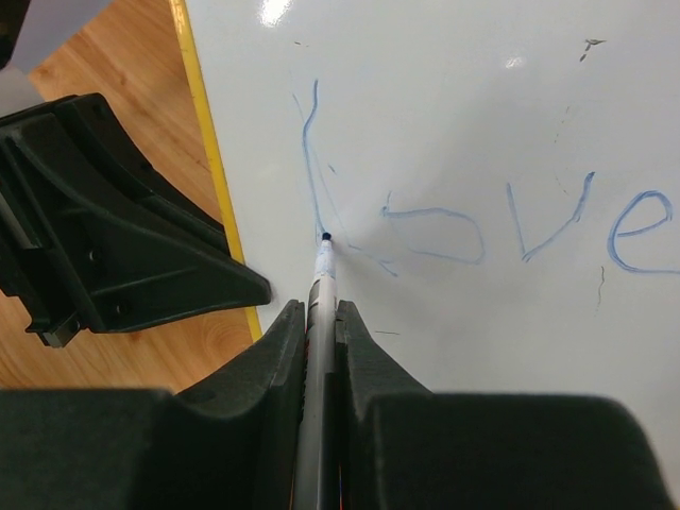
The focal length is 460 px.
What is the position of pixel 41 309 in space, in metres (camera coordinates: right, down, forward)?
(-0.132, 0.024, 0.201)

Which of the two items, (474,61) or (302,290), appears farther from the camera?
(302,290)

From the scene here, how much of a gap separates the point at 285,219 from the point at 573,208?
0.109 m

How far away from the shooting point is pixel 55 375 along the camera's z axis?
14.62 inches

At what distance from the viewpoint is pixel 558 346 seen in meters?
0.195

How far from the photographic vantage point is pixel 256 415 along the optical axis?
0.062 m

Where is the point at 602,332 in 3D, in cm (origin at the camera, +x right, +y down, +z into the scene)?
(10.8, 3.2, 18.5)

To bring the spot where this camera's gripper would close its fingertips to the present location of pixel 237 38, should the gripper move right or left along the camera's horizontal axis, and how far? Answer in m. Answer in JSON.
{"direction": "left", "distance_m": 0.030}

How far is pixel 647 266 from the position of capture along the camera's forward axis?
0.164m

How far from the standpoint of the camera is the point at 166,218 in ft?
0.693

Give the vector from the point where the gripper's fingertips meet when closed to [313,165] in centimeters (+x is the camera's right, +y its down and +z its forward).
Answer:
(-0.5, -5.3, 2.3)

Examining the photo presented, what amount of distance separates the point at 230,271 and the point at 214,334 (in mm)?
166

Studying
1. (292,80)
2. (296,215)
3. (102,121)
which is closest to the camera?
(292,80)

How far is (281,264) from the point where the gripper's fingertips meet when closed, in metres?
0.059

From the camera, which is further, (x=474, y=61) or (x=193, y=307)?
(x=193, y=307)

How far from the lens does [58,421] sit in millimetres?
32

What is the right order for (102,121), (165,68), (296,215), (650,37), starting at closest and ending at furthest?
(650,37), (296,215), (102,121), (165,68)

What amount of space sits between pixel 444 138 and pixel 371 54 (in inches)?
1.45

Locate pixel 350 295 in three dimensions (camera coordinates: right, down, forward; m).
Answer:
(0.005, 0.018, 0.205)

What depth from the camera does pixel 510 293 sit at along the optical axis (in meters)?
0.186

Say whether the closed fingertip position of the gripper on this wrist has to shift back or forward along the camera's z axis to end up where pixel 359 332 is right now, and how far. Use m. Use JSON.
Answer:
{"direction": "back", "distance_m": 0.037}

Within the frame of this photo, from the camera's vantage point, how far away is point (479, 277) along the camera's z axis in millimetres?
185

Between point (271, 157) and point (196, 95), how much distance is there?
35 mm

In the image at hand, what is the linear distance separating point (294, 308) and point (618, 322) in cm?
13.5

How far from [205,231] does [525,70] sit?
148 millimetres

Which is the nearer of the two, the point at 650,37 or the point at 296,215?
the point at 650,37

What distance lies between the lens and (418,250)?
18.4 cm
